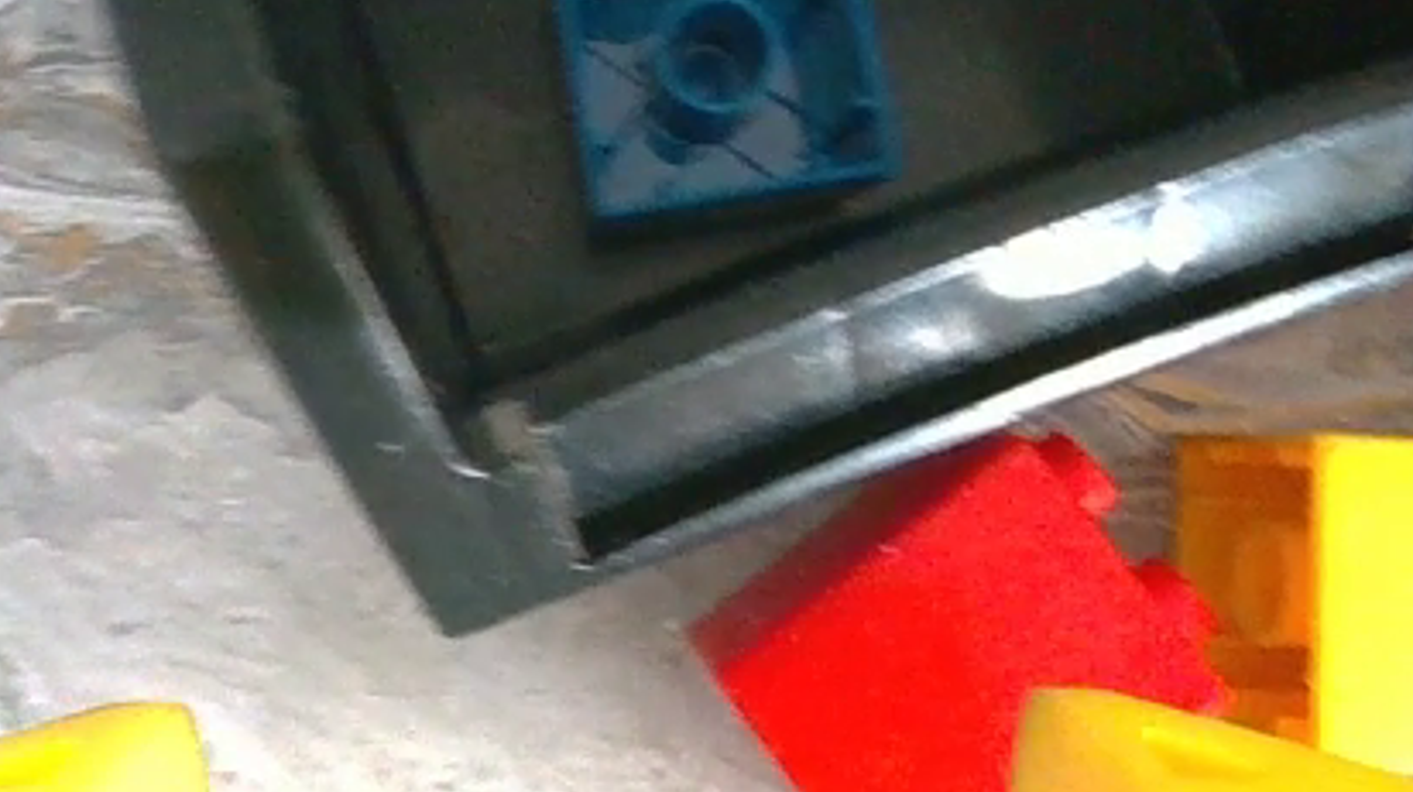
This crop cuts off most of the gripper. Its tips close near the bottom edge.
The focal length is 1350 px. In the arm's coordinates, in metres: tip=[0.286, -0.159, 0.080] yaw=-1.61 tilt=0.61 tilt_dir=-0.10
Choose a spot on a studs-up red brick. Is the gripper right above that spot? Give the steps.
Studs-up red brick: at (883, 656)
Going straight down, the gripper lands at: (579, 655)
Error right in the image ≈ 0.028 m
Error up in the image ≈ 0.003 m
Image right, in the arm's axes = (cos(yaw), sin(yaw)) = (cos(-1.61), sin(-1.61)) = (-0.039, -0.999)
Image up, in the arm's axes = (-sin(yaw), cos(yaw)) = (0.999, -0.039)
Move = error right × image right + error up × image up = 0.028 × (-0.039, -0.999) + 0.003 × (0.999, -0.039) = (0.002, -0.028) m
Target = tip + move = (0.286, -0.159) + (0.002, -0.028) = (0.288, -0.187) m
Length of the move = √(0.002² + (-0.028)²) = 0.028 m
Lined up (within 0.02 m)? 0.028 ≥ 0.02, so no
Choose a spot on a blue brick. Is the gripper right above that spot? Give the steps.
Blue brick: at (715, 22)
Going straight down, the gripper lands at: (579, 655)
Error right in the image ≈ 0.013 m
Error up in the image ≈ 0.068 m
Image right, in the arm's axes = (cos(yaw), sin(yaw)) = (cos(-1.61), sin(-1.61)) = (-0.039, -0.999)
Image up, in the arm's axes = (-sin(yaw), cos(yaw)) = (0.999, -0.039)
Move = error right × image right + error up × image up = 0.013 × (-0.039, -0.999) + 0.068 × (0.999, -0.039) = (0.067, -0.016) m
Target = tip + move = (0.286, -0.159) + (0.067, -0.016) = (0.353, -0.175) m
Length of the move = √(0.067² + (-0.016)²) = 0.069 m
Lined up (within 0.02 m)? 0.069 ≥ 0.02, so no
